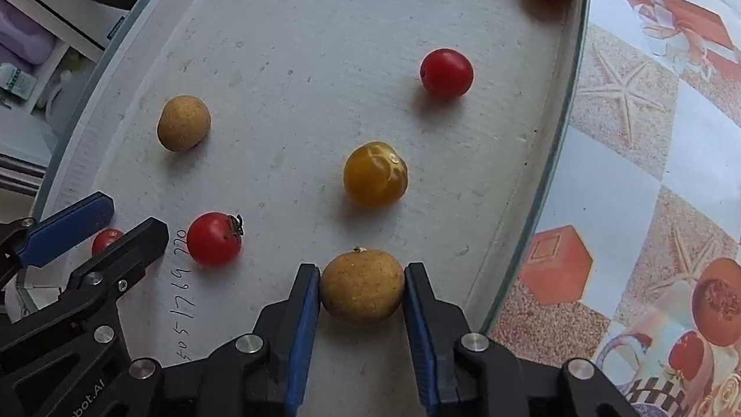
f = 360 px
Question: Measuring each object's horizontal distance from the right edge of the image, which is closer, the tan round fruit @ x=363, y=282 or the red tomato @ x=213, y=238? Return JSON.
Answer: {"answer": "the tan round fruit"}

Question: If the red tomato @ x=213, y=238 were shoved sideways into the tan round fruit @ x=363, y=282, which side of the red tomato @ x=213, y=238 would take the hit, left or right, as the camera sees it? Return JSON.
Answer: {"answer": "right"}

